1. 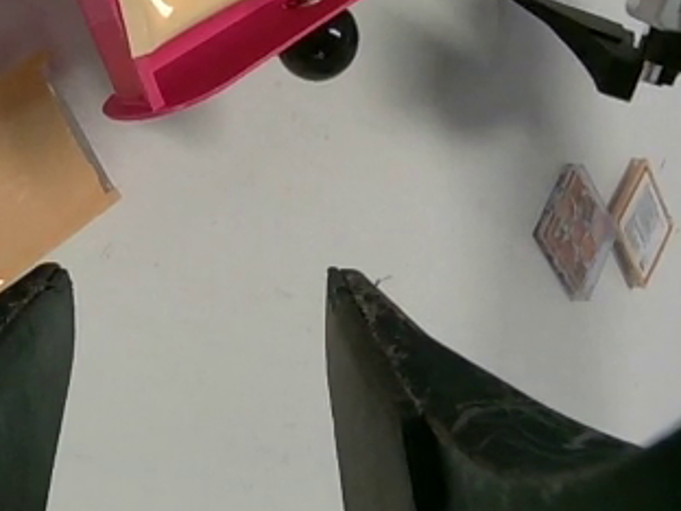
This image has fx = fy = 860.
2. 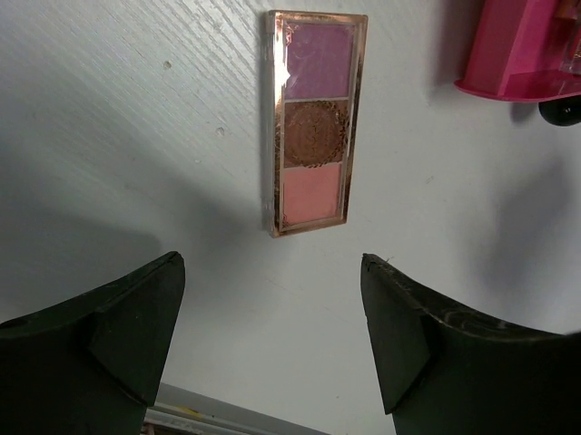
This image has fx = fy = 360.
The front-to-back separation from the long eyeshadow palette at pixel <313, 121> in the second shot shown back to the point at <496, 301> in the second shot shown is 169 millimeters.
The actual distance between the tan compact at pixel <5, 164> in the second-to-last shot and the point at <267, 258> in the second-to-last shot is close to 144 millimeters.
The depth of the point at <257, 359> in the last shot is 234 millimeters.
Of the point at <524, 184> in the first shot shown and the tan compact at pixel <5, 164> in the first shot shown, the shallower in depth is the tan compact at pixel <5, 164> in the first shot shown.
